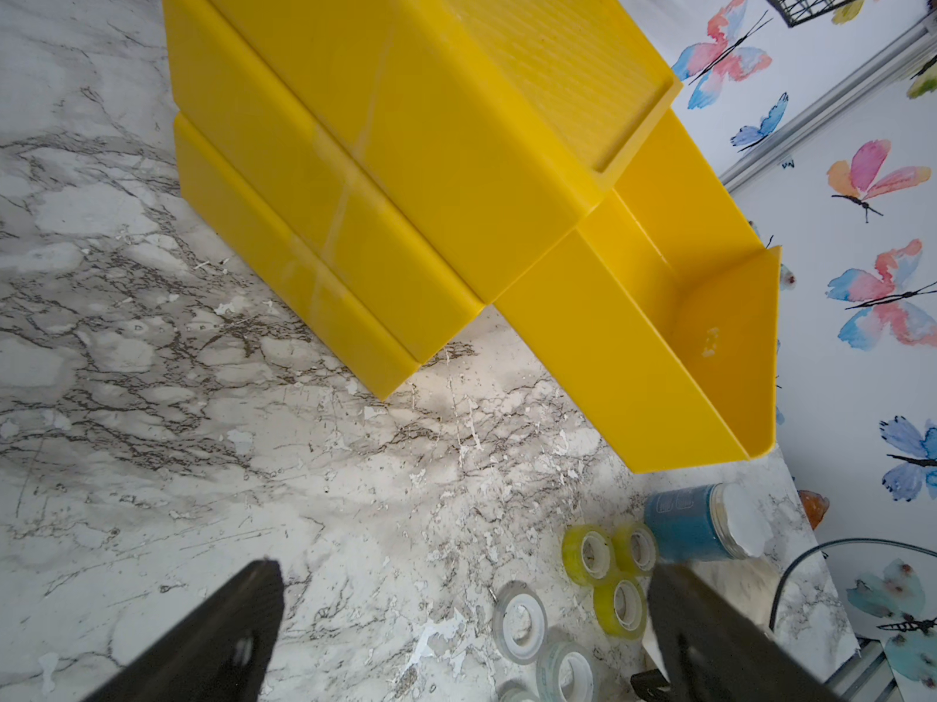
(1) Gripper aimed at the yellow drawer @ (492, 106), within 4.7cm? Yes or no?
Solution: no
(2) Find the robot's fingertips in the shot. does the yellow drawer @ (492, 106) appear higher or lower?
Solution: higher
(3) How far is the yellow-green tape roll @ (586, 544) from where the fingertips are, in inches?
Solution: roughly 12.2in
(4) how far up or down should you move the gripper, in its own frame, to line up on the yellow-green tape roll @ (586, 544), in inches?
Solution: 8.6in down
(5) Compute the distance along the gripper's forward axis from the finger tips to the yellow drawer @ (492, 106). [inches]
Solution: roughly 3.7in
